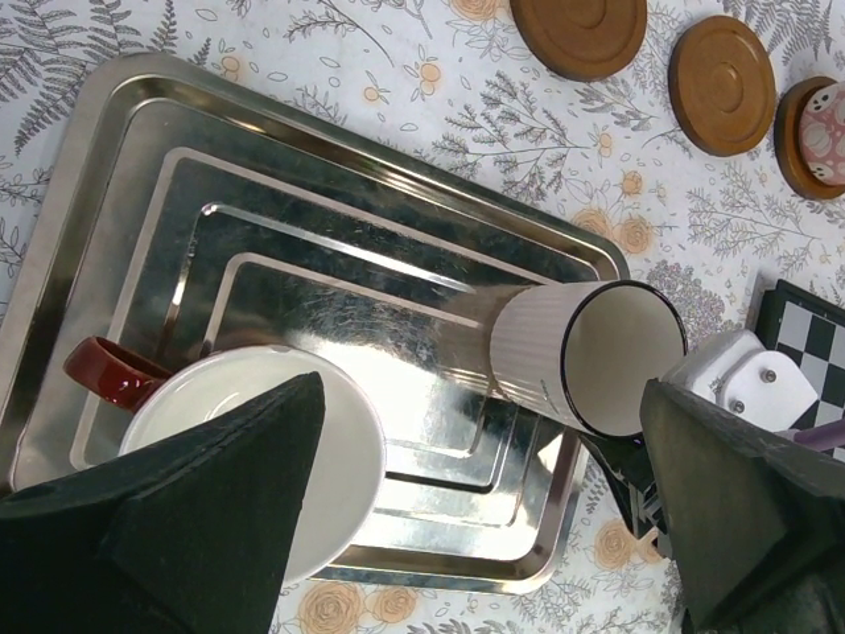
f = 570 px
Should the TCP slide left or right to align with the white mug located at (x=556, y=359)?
Right
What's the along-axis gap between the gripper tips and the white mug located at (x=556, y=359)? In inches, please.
About 3.5 inches
